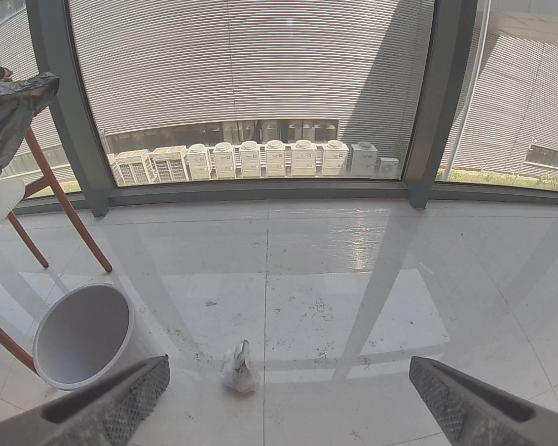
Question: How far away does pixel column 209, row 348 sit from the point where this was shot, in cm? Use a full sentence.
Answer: In camera coordinates, pixel column 209, row 348 has a depth of 60.5 cm.

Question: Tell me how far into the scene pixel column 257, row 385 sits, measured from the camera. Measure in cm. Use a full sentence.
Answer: The depth of pixel column 257, row 385 is 52.6 cm.

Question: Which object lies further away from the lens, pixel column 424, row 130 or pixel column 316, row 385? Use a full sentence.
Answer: Given pixel column 424, row 130 and pixel column 316, row 385, the farther one from the lens is pixel column 424, row 130.

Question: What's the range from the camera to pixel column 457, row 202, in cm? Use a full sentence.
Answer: In camera coordinates, pixel column 457, row 202 has a depth of 109.5 cm.

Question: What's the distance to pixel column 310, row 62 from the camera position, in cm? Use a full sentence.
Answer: Looking through the camera, pixel column 310, row 62 is about 87.4 cm away.

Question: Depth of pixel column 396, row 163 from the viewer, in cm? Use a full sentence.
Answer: Pixel column 396, row 163 lies at roughly 111.1 cm from the camera.

